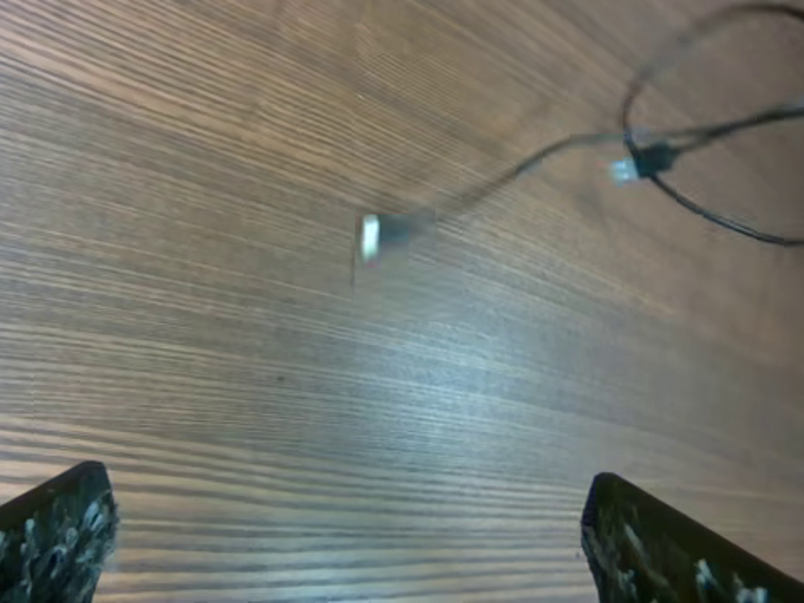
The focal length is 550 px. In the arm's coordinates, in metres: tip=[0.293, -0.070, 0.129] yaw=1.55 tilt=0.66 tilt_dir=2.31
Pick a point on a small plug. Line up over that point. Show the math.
Small plug: pixel (372, 237)
Where the gripper would land: (176, 377)
Error right in the picture ≈ 0.093 m
Error up in the picture ≈ 0.063 m
Picture right, in the arm's axes = (cos(yaw), sin(yaw)) = (cos(1.55), sin(1.55)) = (0.021, 1.000)
Picture up, in the arm's axes = (-sin(yaw), cos(yaw)) = (-1.000, 0.021)
Move = error right × picture right + error up × picture up = 0.093 × (0.021, 1.000) + 0.063 × (-1.000, 0.021) = (-0.061, 0.094) m
New position = tip + move = (0.293, -0.070) + (-0.061, 0.094) = (0.232, 0.024) m
Distance to move = √((-0.061)² + 0.094²) = 0.112 m
Already lined up (within 0.02 m)? 0.112 ≥ 0.02, so no
